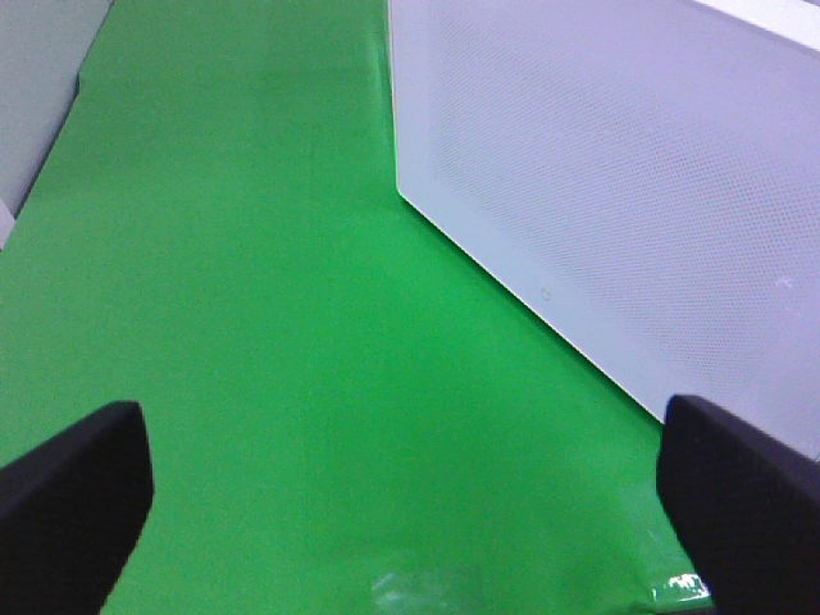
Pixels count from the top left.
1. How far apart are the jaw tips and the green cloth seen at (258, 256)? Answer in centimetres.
43.0 centimetres.
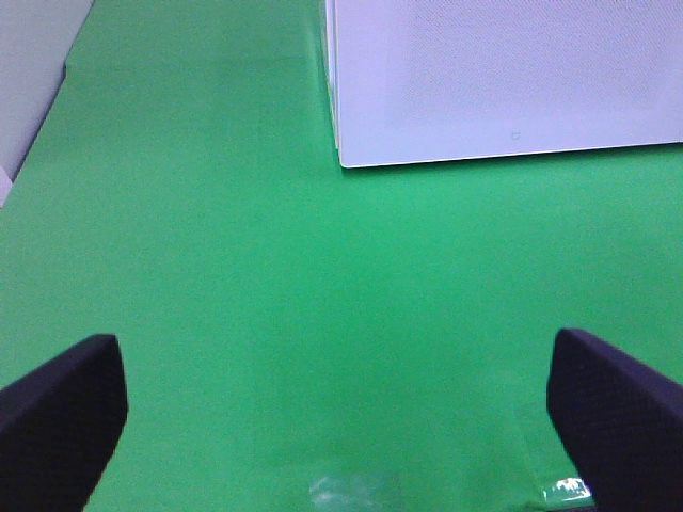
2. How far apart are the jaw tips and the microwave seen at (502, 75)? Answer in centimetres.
42.8 centimetres.
